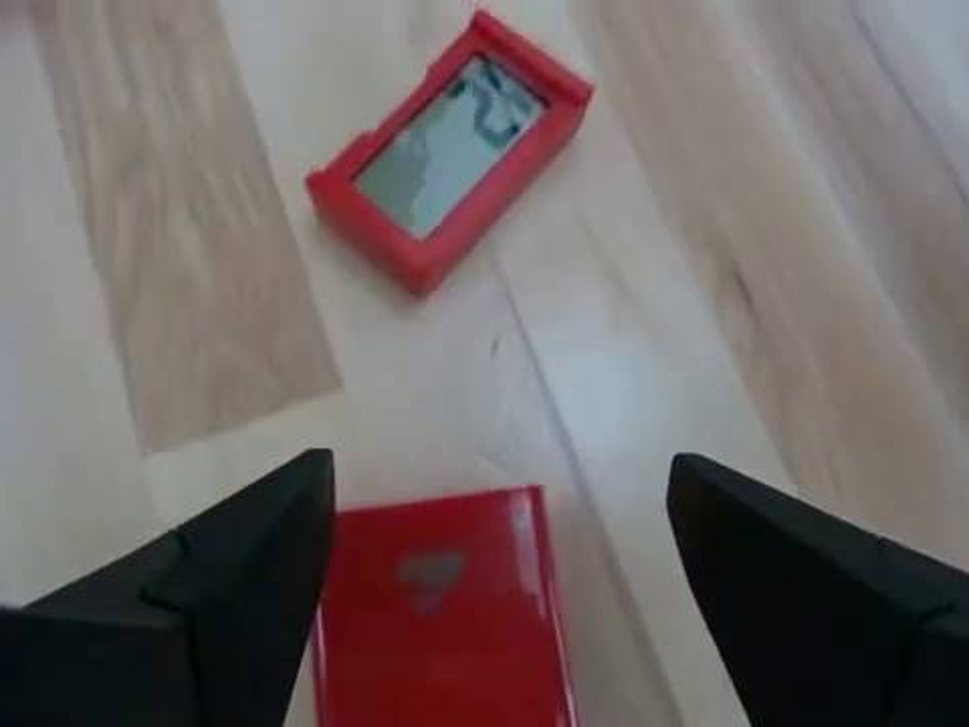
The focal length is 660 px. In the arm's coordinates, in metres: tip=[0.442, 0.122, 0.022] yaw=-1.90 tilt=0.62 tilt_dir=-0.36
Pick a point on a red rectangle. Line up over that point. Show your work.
Red rectangle: at (439, 645)
Where the gripper would land: (493, 488)
Gap right in the image ≈ -0.010 m
Gap up in the image ≈ -0.029 m
Image right, in the arm's axes = (cos(yaw), sin(yaw)) = (cos(-1.90), sin(-1.90)) = (-0.323, -0.946)
Image up, in the arm's axes = (-sin(yaw), cos(yaw)) = (0.946, -0.323)
Move = gap right * image right + gap up * image up = -0.010 * (-0.323, -0.946) + (-0.029) * (0.946, -0.323) = (-0.024, 0.019) m
New position = tip + move = (0.442, 0.122) + (-0.024, 0.019) = (0.418, 0.141) m
Length of the move = sqrt((-0.024)^2 + 0.019^2) = 0.031 m
Lined up to begin with (within 0.02 m)? 0.031 >= 0.02, so no
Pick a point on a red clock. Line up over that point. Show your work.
Red clock: at (426, 178)
Where the gripper would land: (493, 488)
Gap right in the image ≈ -0.013 m
Gap up in the image ≈ 0.069 m
Image right, in the arm's axes = (cos(yaw), sin(yaw)) = (cos(-1.90), sin(-1.90)) = (-0.323, -0.946)
Image up, in the arm's axes = (-sin(yaw), cos(yaw)) = (0.946, -0.323)
Move = gap right * image right + gap up * image up = -0.013 * (-0.323, -0.946) + 0.069 * (0.946, -0.323) = (0.069, -0.010) m
New position = tip + move = (0.442, 0.122) + (0.069, -0.010) = (0.511, 0.112) m
Length of the move = sqrt(0.069^2 + (-0.010)^2) = 0.070 m
Lined up to begin with (within 0.02 m)? 0.070 >= 0.02, so no
